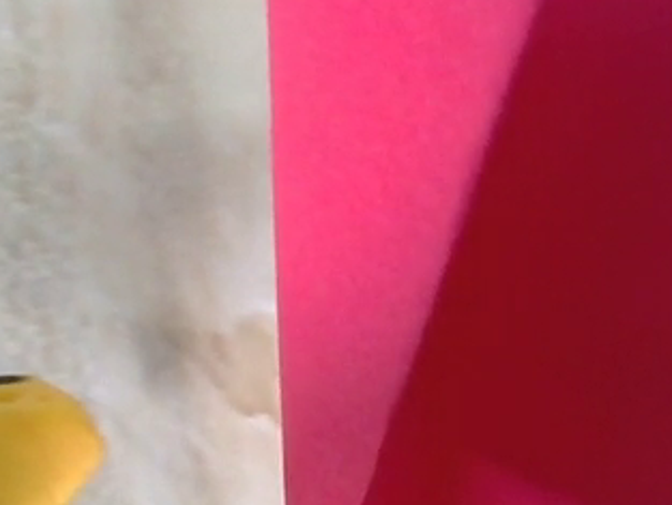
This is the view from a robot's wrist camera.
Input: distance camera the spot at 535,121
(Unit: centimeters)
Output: around 10.1 cm
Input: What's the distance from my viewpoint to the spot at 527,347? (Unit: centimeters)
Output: around 10.9 cm
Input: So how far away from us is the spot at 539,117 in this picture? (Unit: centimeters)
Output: around 10.1 cm
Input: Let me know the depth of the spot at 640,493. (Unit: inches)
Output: around 3.9 in
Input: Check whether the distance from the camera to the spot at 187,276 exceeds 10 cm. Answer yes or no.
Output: yes
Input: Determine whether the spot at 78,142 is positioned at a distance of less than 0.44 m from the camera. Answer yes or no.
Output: yes
